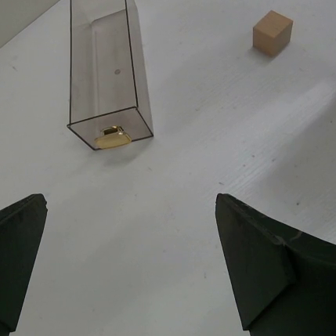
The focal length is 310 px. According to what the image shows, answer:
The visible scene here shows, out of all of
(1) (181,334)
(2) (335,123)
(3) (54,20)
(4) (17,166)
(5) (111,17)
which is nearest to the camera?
(1) (181,334)

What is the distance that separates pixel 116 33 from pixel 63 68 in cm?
9.3

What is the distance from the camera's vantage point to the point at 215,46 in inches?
15.23

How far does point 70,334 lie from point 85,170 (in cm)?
17.9

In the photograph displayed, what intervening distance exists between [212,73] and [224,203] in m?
0.27

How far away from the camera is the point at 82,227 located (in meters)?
0.34

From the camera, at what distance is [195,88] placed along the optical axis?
1.223 feet

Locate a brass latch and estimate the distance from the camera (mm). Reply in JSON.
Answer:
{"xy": [112, 135], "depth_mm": 325}

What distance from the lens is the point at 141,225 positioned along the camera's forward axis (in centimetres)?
32.7

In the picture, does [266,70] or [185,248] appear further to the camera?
[266,70]

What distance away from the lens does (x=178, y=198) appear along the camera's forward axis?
32.9 cm

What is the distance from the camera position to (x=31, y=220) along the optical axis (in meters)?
0.13

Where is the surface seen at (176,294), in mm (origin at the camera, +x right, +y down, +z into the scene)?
(8, 121, 295)

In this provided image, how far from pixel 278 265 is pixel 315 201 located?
9.39 inches

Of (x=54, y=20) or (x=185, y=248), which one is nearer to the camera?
(x=185, y=248)

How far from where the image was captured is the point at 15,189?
0.38 meters

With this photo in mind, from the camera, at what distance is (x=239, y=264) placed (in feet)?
0.38

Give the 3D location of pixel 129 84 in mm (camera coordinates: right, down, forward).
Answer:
(-51, -110, 400)
